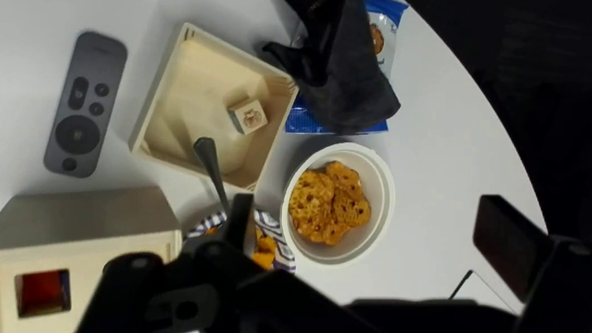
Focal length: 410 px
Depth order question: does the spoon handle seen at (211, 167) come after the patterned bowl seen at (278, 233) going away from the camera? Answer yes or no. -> no
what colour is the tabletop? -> white
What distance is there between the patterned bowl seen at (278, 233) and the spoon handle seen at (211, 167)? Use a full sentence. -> A string stretched from the patterned bowl seen at (278, 233) to the spoon handle seen at (211, 167) would measure 13.4 cm.
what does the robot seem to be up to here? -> handling a spoon in a snack bowl
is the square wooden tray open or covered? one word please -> open
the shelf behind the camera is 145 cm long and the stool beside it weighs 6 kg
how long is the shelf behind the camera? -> the shelf behind the camera is 145 cm long.
